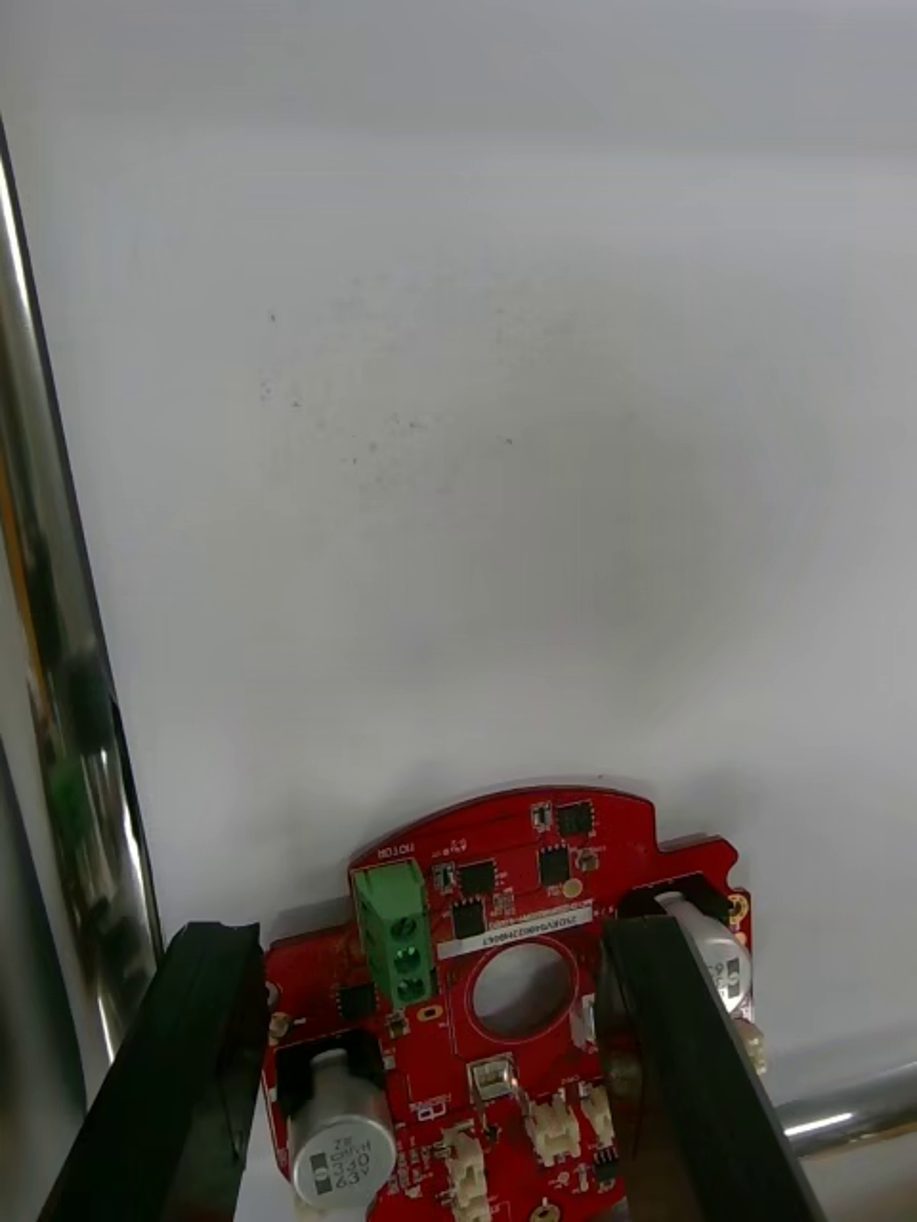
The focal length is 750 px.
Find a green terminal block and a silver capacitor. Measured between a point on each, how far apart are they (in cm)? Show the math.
Green terminal block: at (392, 909), depth ~ 11.1 cm
Silver capacitor: at (344, 1142), depth ~ 10.9 cm
Difference in the image plane ~ 3.5 cm
Depth difference = 11.1 - 10.9 = 0.2 cm
Straight-line distance = sqrt(difference in the image plane**2 + depth difference**2) = sqrt(3.5**2 + 0.2**2) = 3.5 cm
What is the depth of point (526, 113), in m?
0.096
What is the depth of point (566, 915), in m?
0.130
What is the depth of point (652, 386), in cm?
11.1
